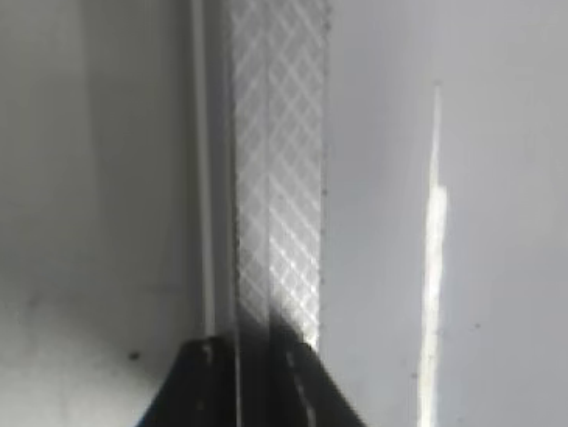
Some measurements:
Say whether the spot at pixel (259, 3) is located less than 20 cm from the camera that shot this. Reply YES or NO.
YES

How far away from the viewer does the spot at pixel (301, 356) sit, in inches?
The spot at pixel (301, 356) sits about 4.4 in away.

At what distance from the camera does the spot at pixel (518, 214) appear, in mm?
131 mm.

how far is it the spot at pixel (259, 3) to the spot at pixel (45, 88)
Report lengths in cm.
Best guess: 3.0 cm.

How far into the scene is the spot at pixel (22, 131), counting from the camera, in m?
0.098 m from the camera.

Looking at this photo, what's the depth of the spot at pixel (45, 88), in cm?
I'd estimate 9.7 cm.

